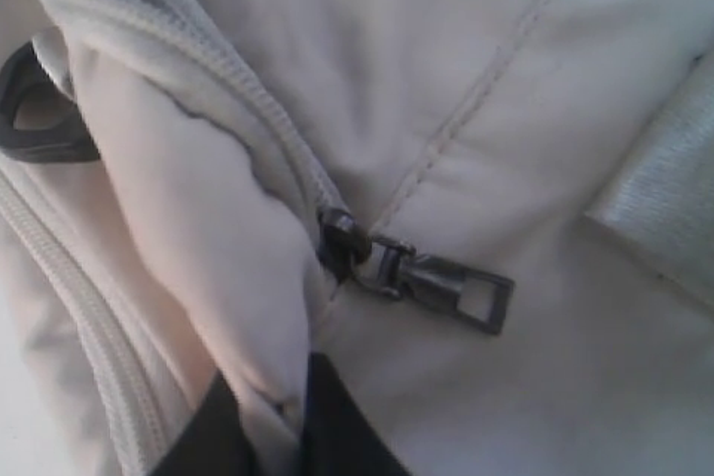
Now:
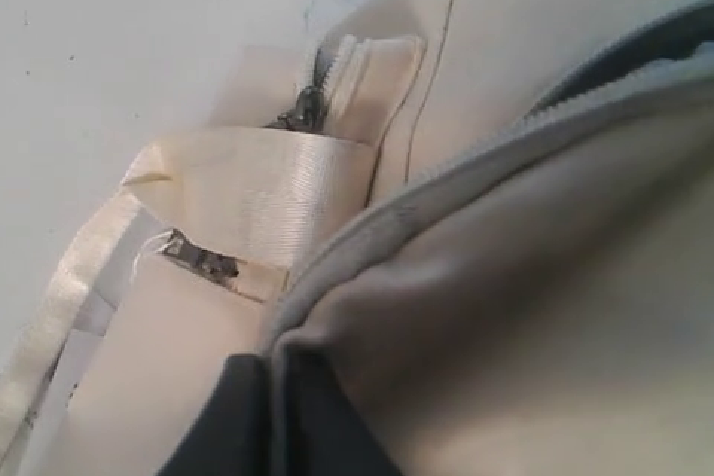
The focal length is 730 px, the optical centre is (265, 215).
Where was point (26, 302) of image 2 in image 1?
out of view
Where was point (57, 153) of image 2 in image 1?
out of view
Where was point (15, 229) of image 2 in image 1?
out of view
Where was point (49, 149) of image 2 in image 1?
out of view
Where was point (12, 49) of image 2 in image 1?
out of view
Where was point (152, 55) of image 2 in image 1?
out of view
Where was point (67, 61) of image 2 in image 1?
out of view
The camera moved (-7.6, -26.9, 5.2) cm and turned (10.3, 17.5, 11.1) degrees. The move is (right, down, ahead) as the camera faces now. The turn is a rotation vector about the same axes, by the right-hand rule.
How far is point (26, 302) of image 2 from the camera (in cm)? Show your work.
Same point in image 1: out of view, so can't triangulate
Depth ≈ 34.9 cm
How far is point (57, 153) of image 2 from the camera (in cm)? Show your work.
Same point in image 1: out of view, so can't triangulate
Depth ≈ 37.9 cm
